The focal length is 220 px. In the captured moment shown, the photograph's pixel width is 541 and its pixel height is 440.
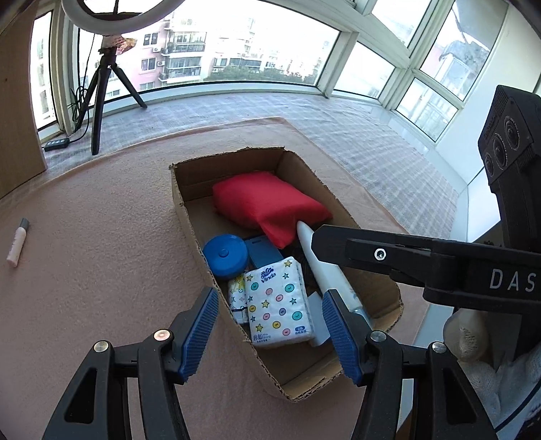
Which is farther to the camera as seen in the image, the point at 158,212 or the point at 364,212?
the point at 364,212

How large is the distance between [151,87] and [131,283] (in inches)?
19.92

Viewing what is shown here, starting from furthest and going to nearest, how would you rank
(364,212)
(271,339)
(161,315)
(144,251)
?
(364,212) > (144,251) > (161,315) > (271,339)

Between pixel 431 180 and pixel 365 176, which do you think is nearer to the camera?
pixel 365 176

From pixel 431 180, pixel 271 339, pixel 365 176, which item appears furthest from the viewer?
pixel 431 180

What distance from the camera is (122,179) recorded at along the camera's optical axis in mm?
274

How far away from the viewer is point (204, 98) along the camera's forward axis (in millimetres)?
512

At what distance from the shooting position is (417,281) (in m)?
0.07

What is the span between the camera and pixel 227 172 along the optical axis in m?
0.28

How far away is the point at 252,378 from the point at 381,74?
59.48 inches

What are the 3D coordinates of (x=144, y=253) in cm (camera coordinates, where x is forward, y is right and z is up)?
(22.1, -14.3, -3.6)

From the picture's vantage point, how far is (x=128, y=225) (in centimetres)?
23.5

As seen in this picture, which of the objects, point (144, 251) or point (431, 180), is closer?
point (144, 251)

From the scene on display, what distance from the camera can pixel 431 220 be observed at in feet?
1.52

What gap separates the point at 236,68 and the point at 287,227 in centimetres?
59.0

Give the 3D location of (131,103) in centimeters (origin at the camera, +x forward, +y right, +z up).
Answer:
(40.0, -33.2, 28.5)

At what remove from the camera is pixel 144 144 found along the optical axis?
1.088ft

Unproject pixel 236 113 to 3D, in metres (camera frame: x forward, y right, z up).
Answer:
(0.492, -0.082, 0.260)

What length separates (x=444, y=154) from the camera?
1.07m

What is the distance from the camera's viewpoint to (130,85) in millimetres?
329

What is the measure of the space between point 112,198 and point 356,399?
1.314 ft

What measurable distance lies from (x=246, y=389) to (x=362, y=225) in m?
0.30

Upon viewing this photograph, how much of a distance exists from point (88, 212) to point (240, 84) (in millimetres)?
575
